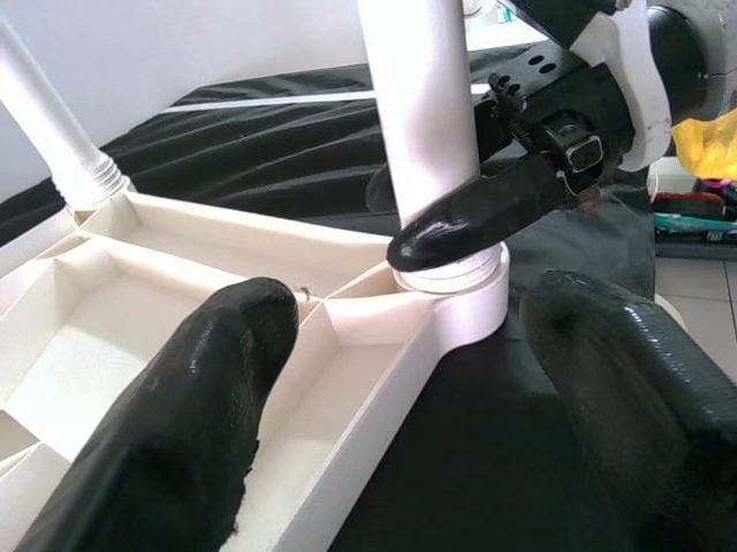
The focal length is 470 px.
Question: From where this photo was taken, how far away is the leg at x=419, y=104? In cm, please.
Answer: Maybe 18.0 cm.

Question: Which is the more distant of the surface at x=559, y=235 and the surface at x=347, y=212?
Answer: The surface at x=347, y=212, I'd say.

Question: Given the surface at x=502, y=297 and the surface at x=235, y=489, return the one farther from the camera.
Answer: I think the surface at x=502, y=297.

